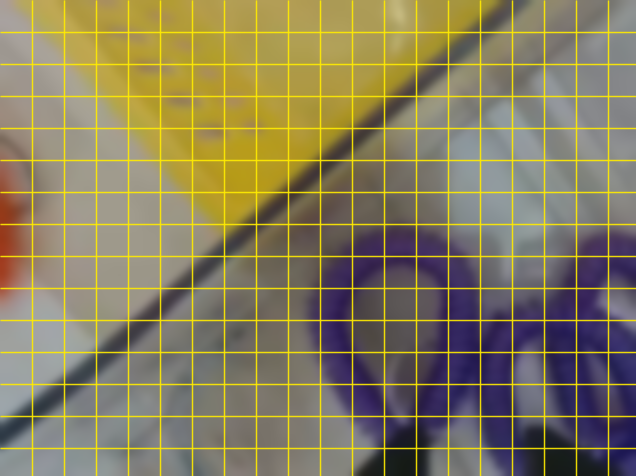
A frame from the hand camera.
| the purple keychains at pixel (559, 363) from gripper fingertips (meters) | 0.060 |
